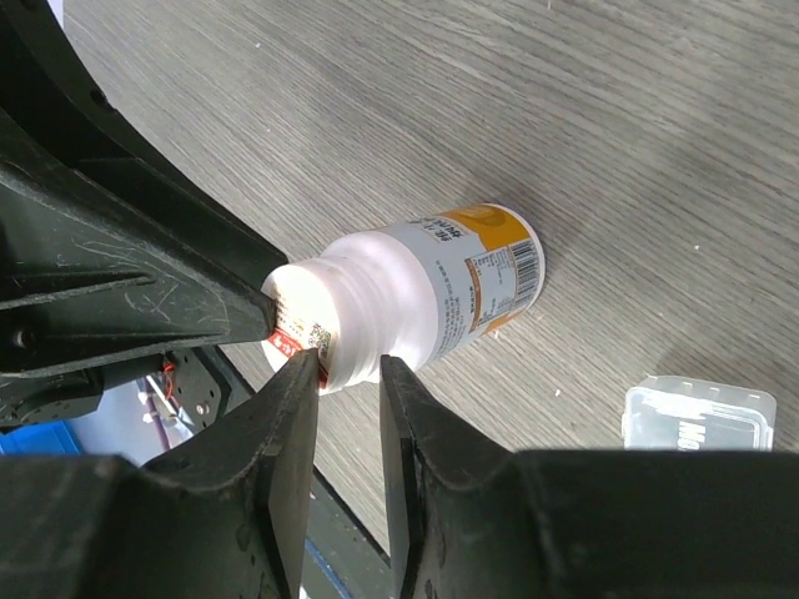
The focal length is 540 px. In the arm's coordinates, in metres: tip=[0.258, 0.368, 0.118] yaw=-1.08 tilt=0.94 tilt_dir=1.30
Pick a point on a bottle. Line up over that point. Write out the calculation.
Bottle: at (413, 286)
Where the gripper would land: (345, 362)
Gap right in the image ≈ 0.006 m
Gap up in the image ≈ 0.018 m
Image right, in the arm's axes = (cos(yaw), sin(yaw)) = (cos(-1.08), sin(-1.08)) = (0.471, -0.882)
Image up, in the arm's axes = (-sin(yaw), cos(yaw)) = (0.882, 0.471)
Move = gap right × image right + gap up × image up = 0.006 × (0.471, -0.882) + 0.018 × (0.882, 0.471) = (0.019, 0.003) m
Target = tip + move = (0.258, 0.368) + (0.019, 0.003) = (0.277, 0.371) m
Length of the move = √(0.019² + 0.003²) = 0.019 m
Already lined up (within 0.02 m)? 0.019 < 0.02, so yes
